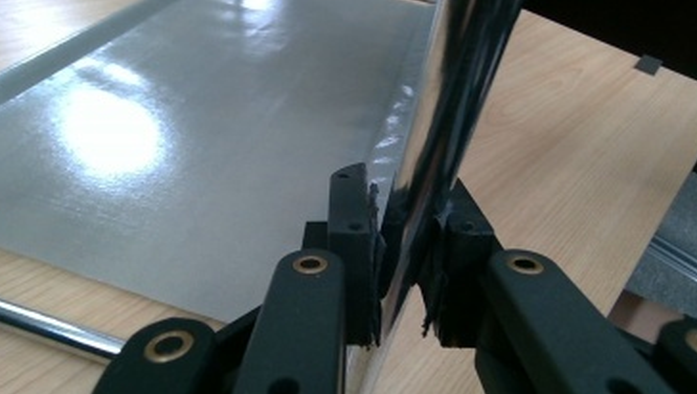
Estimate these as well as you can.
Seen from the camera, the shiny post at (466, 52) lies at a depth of 65 millimetres.
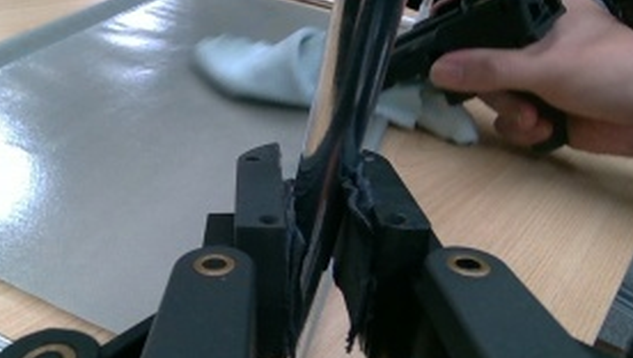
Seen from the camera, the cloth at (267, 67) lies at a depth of 334 millimetres.
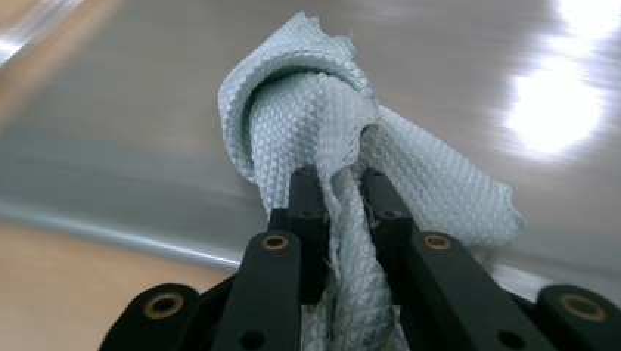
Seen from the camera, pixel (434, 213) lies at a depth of 111 millimetres.
